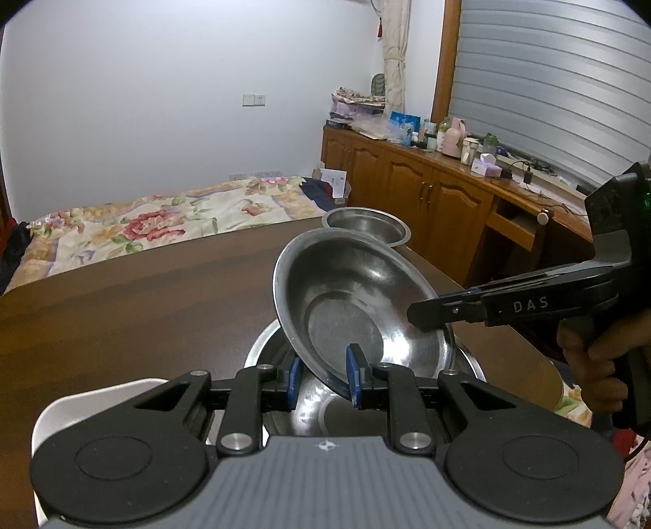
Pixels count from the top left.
Can you measure the bench at (122, 301) to the steel plate at (265, 346)?
Roughly 22.7 cm

Judging by depth only, is the steel plate at (265, 346) nearer to the viewer than the bench at (122, 301)?
Yep

Looking at this photo, is the spot at pixel (262, 164) or the spot at pixel (114, 73) farther from where the picture was taken?
The spot at pixel (262, 164)

